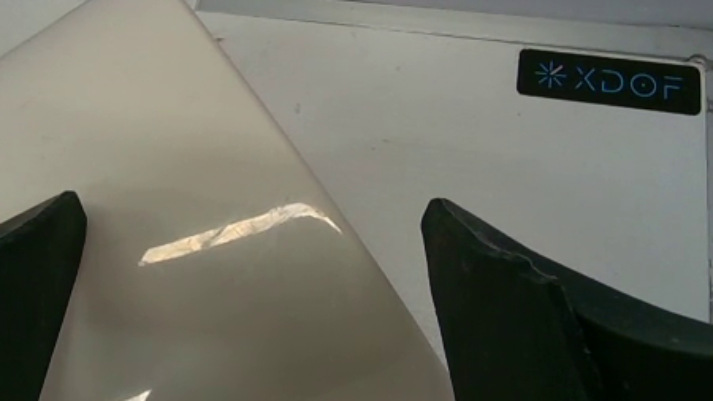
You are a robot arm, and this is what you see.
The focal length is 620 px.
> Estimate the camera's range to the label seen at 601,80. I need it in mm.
404 mm
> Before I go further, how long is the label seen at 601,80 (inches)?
4.4 in
